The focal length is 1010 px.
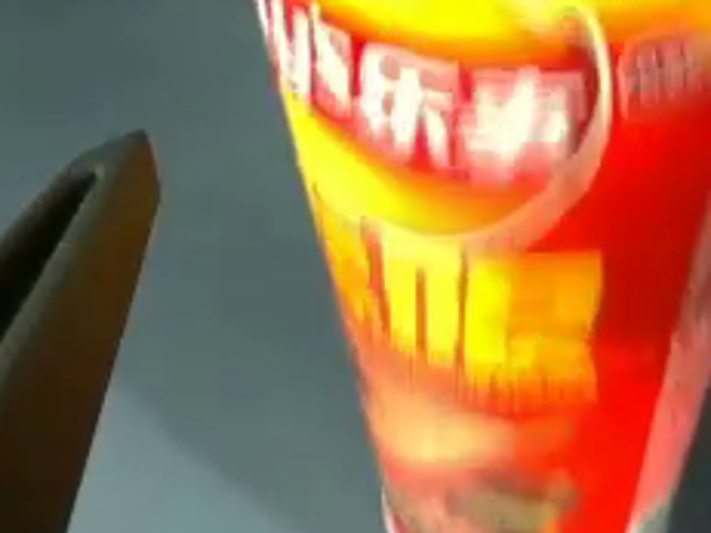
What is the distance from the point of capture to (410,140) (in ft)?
0.32

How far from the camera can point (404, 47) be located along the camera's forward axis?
0.09m

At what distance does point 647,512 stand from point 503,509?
0.095ft

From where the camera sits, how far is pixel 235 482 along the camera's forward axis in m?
0.26

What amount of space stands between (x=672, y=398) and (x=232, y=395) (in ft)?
0.50

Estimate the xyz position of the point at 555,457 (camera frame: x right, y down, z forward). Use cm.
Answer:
(3.0, 2.8, 14.8)

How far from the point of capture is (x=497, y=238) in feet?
0.35

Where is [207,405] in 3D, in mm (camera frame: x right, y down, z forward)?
(-36, 36, 271)

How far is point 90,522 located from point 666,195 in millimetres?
190

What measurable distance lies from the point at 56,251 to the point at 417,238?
1.46 inches

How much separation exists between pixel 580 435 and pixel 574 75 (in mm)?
70

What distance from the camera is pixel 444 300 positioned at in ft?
0.39

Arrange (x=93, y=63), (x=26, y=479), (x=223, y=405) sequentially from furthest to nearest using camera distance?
(x=93, y=63), (x=223, y=405), (x=26, y=479)

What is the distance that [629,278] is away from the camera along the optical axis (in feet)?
0.37

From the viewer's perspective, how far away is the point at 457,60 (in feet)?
0.29

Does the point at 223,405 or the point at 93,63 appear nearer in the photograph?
the point at 223,405

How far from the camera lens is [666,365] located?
5.26 inches

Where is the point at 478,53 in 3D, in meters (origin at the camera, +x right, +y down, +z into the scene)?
(0.011, -0.018, 0.086)

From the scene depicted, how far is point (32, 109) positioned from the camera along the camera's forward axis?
13.67 inches

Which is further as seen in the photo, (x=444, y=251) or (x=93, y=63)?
(x=93, y=63)

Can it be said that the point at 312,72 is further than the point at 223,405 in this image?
No

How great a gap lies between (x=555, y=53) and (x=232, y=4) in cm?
30.6

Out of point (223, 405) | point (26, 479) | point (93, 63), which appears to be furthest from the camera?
point (93, 63)
